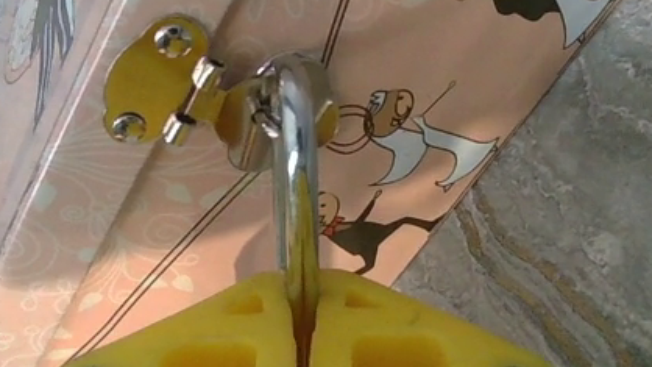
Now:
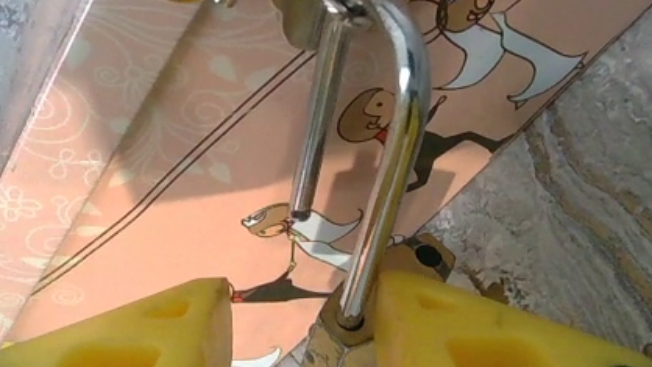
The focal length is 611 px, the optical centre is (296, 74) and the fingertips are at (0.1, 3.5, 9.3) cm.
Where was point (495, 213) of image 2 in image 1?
[438, 287]
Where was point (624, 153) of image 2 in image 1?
[539, 226]
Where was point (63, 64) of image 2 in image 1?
[30, 208]
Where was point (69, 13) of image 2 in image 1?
[30, 155]
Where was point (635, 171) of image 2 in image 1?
[550, 241]
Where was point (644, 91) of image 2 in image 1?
[549, 169]
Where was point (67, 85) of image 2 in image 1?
[36, 225]
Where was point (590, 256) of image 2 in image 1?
[522, 322]
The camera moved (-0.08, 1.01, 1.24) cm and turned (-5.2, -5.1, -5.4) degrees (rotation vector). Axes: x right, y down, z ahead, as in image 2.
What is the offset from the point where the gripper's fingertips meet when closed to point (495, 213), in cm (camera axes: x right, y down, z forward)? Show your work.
In image 1: (438, 287)
Lens distortion: small
With the camera's turn undone = (438, 287) rotated by (5.2, 5.1, 5.4) degrees = (474, 246)
Disparity in y = 246 - 213 = 33 px
Pixels from centre = 246 - 74 = 172 px
Depth = (focal length * move down - pixels from centre * move ahead) / disparity = (611 * 1.01 - 172 * 1.24) / 33 = (617.11 - 213.28) / 33 = 403.83 / 33 = 12.2 cm
Right of the camera = (x - centre x) * depth / focal length = (495 - 296) * 12.2 / 611 = 4.0 cm
Down from the camera = (y - centre y) * depth / focal length = (213 - 74) * 12.2 / 611 = 2.8 cm
From the fingertips = (right, down, depth) - fingertips = (4.0, 2.8, 12.2) - (0.1, 3.5, 9.3) = (3.9, -0.7, 2.9) cm
Between the fingers? no
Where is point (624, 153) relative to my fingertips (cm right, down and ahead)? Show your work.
In image 1: (539, 226)
Lens distortion: small
With the camera's turn undone = (539, 226) rotated by (5.2, 5.1, 5.4) degrees = (585, 198)
Disparity in y = 198 - 153 = 45 px
Pixels from centre = 198 - 74 = 124 px
Depth = (focal length * move down - pixels from centre * move ahead) / disparity = (611 * 1.01 - 124 * 1.24) / 45 = (617.11 - 153.76) / 45 = 463.35 / 45 = 10.3 cm
Right of the camera = (x - centre x) * depth / focal length = (624 - 296) * 10.3 / 611 = 5.5 cm
Down from the camera = (y - centre y) * depth / focal length = (153 - 74) * 10.3 / 611 = 1.3 cm
From the fingertips = (right, down, depth) - fingertips = (5.5, 1.3, 10.3) - (0.1, 3.5, 9.3) = (5.4, -2.2, 1.0) cm
Between the fingers? no
